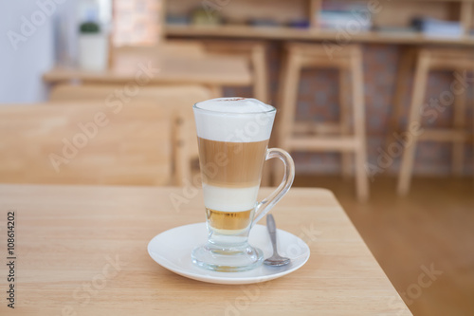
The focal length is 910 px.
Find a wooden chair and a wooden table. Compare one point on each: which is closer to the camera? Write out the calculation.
Wooden chair: pixel (160, 100), depth ≈ 239.4 cm
Wooden table: pixel (162, 70), depth ≈ 298.5 cm
Depths: 239.4 < 298.5
Closer to the camera: wooden chair
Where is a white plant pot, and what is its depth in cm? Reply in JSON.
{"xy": [93, 51], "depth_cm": 310.0}
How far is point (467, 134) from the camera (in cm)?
436.0
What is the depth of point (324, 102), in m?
4.602
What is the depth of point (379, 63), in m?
4.572
